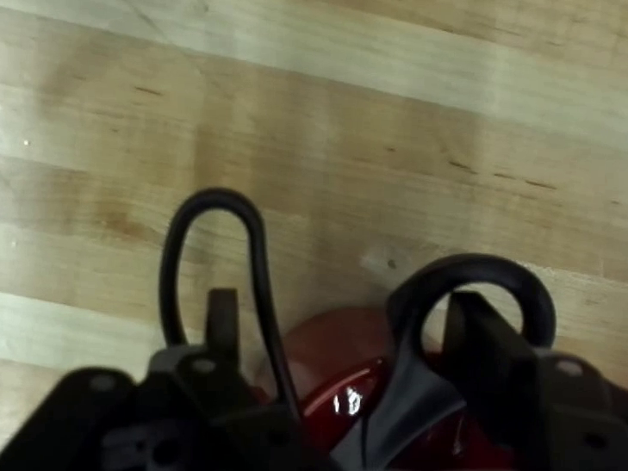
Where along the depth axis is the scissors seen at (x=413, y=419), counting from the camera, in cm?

roughly 19.2 cm

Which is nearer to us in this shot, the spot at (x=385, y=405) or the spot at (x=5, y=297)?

the spot at (x=385, y=405)

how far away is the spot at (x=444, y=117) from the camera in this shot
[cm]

roughly 25.2 cm

